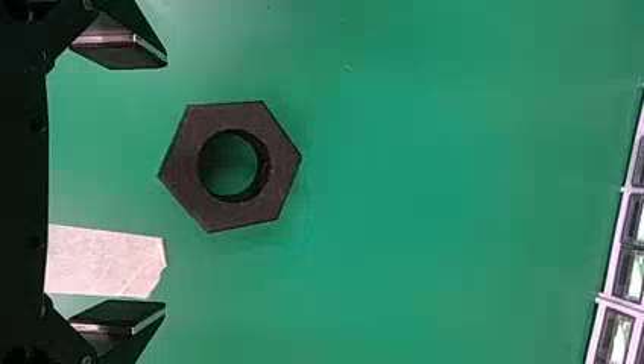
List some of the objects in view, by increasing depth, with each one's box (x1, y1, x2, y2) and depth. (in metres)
- black hexagonal nut: [158, 102, 301, 232], 0.238 m
- white tape piece: [46, 224, 167, 299], 0.239 m

